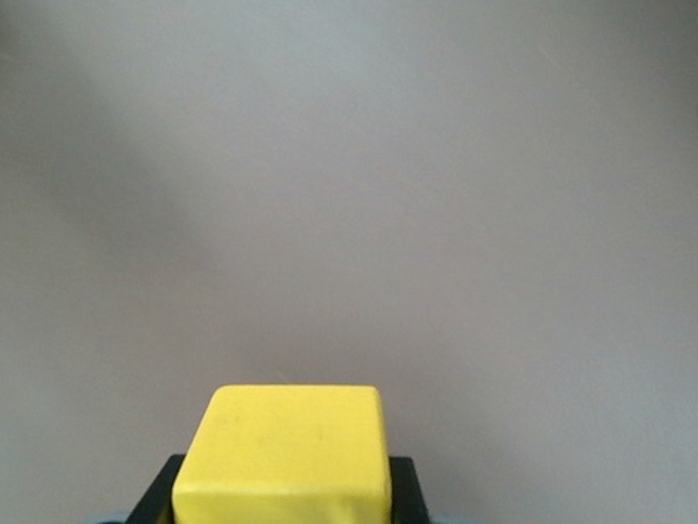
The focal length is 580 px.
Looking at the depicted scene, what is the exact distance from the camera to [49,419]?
38.0 cm

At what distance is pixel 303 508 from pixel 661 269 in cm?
30.4

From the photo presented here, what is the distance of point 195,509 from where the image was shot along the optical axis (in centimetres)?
12.4

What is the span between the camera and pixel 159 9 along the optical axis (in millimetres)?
357

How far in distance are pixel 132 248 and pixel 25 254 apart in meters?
0.075

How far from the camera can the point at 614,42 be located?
1.122 ft

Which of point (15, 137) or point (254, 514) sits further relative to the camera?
point (15, 137)

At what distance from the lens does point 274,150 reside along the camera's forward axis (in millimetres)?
359

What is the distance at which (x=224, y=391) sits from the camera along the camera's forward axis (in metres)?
0.170

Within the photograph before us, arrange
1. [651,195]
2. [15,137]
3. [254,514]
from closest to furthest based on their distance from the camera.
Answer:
[254,514], [651,195], [15,137]

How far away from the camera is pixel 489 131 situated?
1.148 feet

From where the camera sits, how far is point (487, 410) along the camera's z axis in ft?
1.184

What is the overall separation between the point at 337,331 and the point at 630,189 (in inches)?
7.72

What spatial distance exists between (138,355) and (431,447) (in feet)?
0.655

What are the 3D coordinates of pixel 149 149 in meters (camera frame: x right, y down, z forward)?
(-0.127, -0.072, 0.364)

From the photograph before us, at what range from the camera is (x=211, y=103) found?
35.9 cm

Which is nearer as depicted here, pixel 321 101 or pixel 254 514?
pixel 254 514

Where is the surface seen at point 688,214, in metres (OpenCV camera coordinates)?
(0.201, -0.028, 0.346)

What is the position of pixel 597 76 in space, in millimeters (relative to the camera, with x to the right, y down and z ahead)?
(146, -109, 344)

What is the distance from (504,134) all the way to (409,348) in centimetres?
14.2

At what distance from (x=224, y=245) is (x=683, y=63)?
0.294 m

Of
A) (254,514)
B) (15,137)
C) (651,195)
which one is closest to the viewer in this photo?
(254,514)
